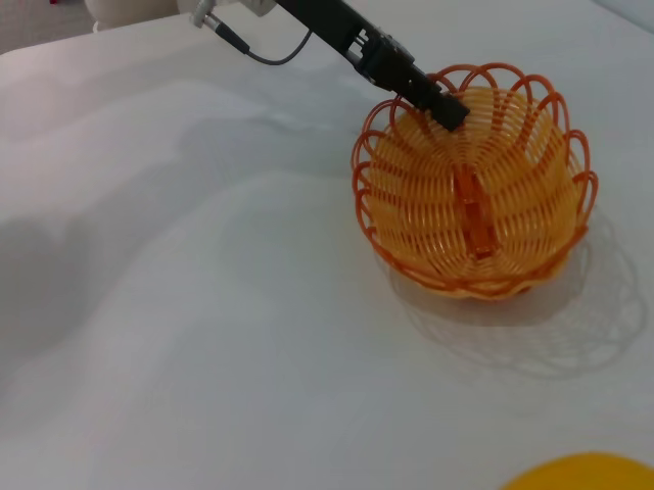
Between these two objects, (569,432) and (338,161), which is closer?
(569,432)

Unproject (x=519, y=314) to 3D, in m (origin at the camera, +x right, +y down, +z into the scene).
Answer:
(0.095, 0.035, 0.319)

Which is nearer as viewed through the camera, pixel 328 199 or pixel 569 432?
pixel 569 432

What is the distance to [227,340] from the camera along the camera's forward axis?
12.85 inches

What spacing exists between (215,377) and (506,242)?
17.8 cm

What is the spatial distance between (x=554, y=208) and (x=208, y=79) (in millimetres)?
340

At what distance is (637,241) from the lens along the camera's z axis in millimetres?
351

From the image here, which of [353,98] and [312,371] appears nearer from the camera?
[312,371]

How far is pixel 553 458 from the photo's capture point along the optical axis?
26.0 cm

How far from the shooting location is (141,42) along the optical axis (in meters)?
0.64

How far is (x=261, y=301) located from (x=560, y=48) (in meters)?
0.36

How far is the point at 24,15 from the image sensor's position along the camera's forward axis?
2.41m

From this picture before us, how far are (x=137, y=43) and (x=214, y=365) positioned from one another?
442 millimetres

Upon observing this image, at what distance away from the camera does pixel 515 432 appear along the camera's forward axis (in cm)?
27.1

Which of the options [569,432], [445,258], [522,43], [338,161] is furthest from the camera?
[522,43]

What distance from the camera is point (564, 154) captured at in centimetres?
37.0

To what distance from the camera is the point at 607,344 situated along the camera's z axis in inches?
11.83

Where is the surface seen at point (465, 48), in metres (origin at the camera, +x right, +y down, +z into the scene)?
(0.118, -0.177, 0.556)

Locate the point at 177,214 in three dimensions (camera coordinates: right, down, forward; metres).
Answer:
(-0.104, -0.021, 0.412)

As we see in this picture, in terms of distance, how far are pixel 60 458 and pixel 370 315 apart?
16.2 centimetres

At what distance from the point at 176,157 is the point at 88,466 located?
25.0cm

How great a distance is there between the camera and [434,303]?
1.085ft

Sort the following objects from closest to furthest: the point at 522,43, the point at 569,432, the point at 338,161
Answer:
the point at 569,432, the point at 338,161, the point at 522,43
